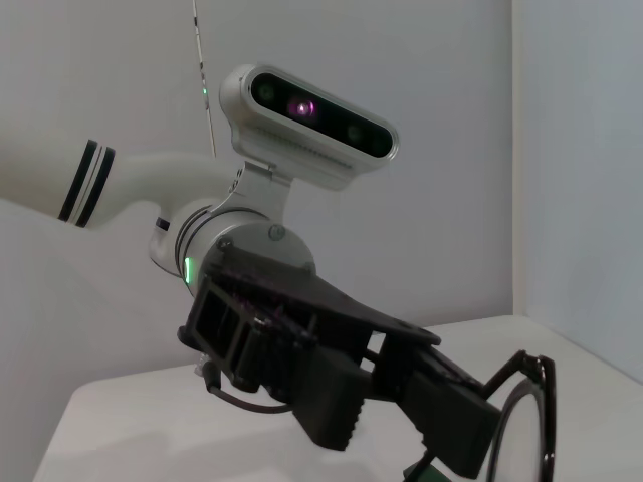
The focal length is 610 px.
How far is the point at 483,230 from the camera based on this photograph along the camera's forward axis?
807 mm

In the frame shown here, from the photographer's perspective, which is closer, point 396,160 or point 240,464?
point 240,464

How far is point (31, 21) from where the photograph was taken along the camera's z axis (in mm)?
628

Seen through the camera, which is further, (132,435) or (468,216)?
(468,216)

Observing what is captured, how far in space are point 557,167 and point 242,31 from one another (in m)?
0.39

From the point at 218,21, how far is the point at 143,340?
384 millimetres

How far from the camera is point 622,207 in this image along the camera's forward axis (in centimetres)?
61.7

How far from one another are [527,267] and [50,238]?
0.59 m

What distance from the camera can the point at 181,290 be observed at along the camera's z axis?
2.422 ft

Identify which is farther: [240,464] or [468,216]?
[468,216]

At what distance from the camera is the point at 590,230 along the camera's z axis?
0.67m

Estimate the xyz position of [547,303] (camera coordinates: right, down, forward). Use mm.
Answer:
(279, 78, 780)

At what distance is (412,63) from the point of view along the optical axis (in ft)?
2.39

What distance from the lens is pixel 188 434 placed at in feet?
1.97

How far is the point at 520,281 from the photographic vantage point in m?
0.83

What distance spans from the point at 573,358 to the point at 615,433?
15.5cm

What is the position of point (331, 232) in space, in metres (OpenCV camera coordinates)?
(0.004, -0.013, 0.761)

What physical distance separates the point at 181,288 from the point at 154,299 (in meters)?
0.03

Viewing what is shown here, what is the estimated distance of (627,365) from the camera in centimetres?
64.4

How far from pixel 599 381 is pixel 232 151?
471 mm

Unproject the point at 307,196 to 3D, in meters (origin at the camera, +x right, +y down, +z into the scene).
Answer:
(-0.025, -0.057, 0.741)
